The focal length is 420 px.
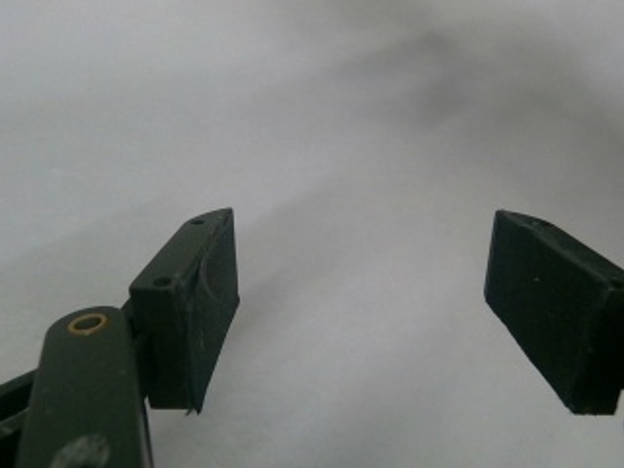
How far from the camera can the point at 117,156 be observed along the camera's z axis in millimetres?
147

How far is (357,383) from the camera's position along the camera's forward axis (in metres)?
0.145

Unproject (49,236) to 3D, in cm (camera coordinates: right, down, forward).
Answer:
(-7.9, 0.1, 12.9)

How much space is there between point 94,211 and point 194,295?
82mm

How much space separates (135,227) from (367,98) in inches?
4.96

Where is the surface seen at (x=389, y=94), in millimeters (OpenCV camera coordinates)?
(39, -71, 214)

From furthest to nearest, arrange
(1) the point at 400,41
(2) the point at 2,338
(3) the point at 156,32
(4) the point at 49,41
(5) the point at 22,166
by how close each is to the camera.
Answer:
(1) the point at 400,41
(3) the point at 156,32
(4) the point at 49,41
(5) the point at 22,166
(2) the point at 2,338

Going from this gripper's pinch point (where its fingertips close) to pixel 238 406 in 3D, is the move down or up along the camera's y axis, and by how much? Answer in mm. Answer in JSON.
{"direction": "down", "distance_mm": 50}

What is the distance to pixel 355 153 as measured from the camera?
189mm

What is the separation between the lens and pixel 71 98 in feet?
0.492

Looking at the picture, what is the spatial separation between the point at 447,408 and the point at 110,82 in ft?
0.568

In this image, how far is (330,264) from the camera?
0.526 ft

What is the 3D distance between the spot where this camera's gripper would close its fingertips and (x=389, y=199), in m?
0.078

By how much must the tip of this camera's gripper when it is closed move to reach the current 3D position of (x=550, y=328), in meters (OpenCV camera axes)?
(0.035, 0.016, -0.030)

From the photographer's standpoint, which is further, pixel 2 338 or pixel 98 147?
pixel 98 147

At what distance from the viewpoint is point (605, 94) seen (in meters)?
0.300

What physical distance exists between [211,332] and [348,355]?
3.05 inches

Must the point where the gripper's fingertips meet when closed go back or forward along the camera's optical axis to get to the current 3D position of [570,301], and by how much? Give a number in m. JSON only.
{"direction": "back", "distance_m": 0.035}

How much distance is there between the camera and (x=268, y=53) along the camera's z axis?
195 millimetres

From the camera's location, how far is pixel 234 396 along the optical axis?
0.423 ft

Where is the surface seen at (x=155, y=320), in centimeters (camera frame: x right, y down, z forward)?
(-2.5, 1.4, 6.8)

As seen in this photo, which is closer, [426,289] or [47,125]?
[47,125]

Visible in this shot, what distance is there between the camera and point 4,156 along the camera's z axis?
0.438ft

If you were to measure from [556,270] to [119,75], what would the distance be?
16.0 centimetres

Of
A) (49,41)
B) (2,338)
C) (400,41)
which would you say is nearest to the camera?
(2,338)

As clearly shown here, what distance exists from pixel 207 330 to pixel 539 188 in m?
0.211

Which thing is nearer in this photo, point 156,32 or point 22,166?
point 22,166
